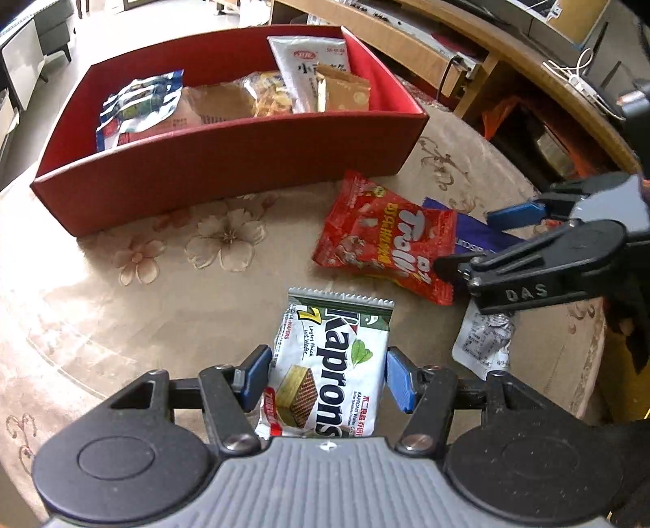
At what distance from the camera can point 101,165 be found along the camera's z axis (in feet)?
0.42

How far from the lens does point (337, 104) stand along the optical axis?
0.19 m

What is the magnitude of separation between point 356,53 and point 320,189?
154 millimetres

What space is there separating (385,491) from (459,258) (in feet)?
0.50

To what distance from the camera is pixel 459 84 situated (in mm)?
343

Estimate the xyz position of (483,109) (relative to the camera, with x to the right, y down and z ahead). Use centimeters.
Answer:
(25.8, -28.6, 39.4)

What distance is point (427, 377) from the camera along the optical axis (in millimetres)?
101

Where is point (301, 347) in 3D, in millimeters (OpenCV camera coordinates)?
(-12, 30, 139)

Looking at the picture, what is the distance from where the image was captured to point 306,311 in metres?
0.15

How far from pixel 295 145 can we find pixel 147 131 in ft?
0.31

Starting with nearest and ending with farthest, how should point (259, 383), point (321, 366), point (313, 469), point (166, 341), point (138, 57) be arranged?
point (313, 469) → point (259, 383) → point (321, 366) → point (166, 341) → point (138, 57)

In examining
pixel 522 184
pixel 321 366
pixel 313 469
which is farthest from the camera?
pixel 522 184

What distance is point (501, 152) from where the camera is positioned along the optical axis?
1.414 feet

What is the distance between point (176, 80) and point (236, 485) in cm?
24.0

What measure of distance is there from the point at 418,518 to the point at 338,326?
10.7 cm

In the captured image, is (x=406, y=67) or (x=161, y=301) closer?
(x=161, y=301)

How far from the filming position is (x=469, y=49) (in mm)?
341

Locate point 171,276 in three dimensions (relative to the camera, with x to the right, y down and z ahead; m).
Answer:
(-0.099, -0.004, 0.174)

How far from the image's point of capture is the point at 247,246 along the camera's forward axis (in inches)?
7.53

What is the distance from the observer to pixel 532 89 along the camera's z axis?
0.35 metres

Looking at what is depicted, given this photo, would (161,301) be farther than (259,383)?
Yes

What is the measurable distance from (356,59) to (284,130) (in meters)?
0.15
